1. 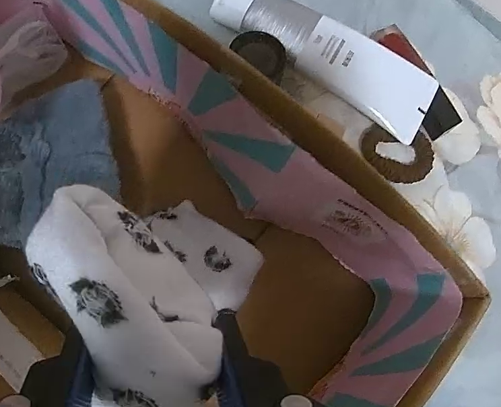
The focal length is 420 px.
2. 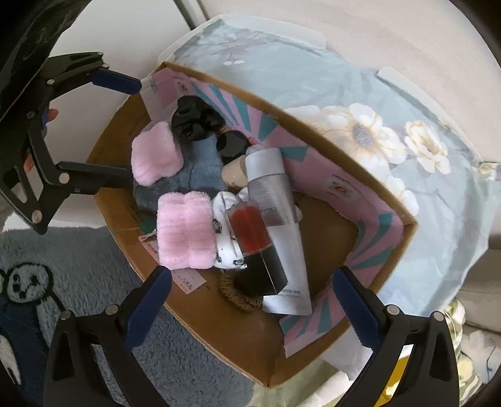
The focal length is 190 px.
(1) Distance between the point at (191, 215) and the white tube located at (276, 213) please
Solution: 76 millimetres
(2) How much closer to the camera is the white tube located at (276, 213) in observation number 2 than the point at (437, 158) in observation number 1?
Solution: 83 millimetres
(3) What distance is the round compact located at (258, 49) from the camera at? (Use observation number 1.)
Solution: 232 millimetres
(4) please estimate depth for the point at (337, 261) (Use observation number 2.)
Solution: 191 millimetres
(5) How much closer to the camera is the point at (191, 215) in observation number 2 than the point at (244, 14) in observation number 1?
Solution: 74 millimetres
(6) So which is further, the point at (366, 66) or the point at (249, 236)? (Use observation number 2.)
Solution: the point at (366, 66)
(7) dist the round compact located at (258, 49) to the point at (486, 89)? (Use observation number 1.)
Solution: 180 millimetres
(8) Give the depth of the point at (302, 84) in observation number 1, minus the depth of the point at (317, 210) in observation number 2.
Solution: 45 millimetres
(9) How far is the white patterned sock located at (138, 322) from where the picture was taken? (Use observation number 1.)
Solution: 93 millimetres
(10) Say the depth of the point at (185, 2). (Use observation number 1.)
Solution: 257 millimetres
